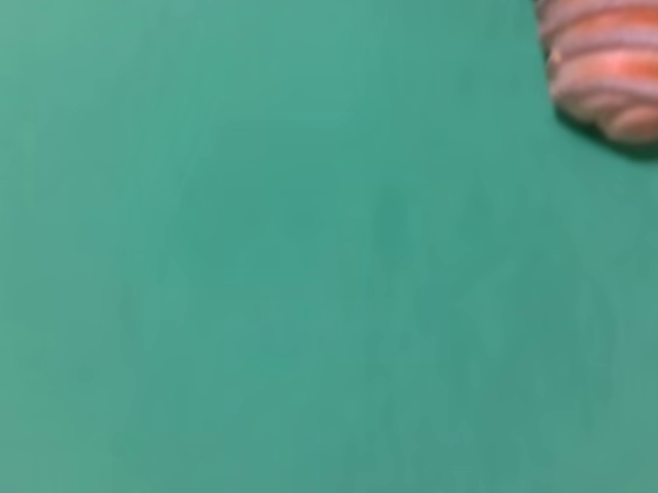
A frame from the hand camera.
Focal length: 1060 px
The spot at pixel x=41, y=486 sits 13.2 inches from the camera.
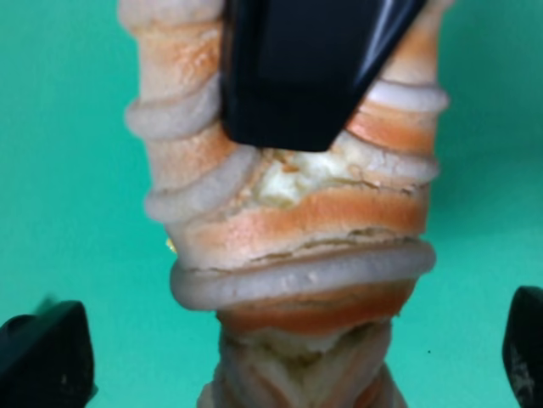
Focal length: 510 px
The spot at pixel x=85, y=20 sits 15.3 inches from the camera.
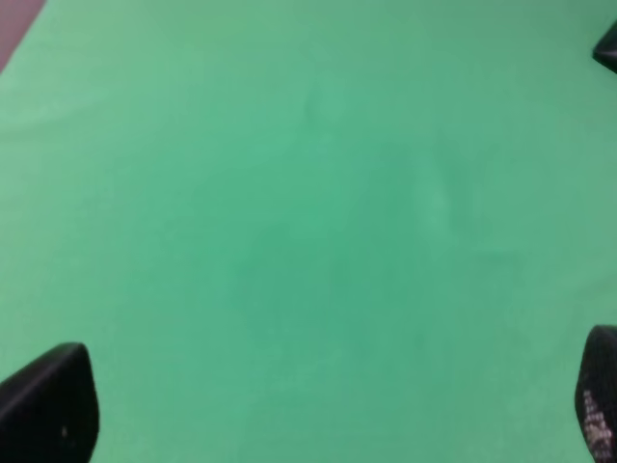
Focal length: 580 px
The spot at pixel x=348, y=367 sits 13.6 inches from the camera.
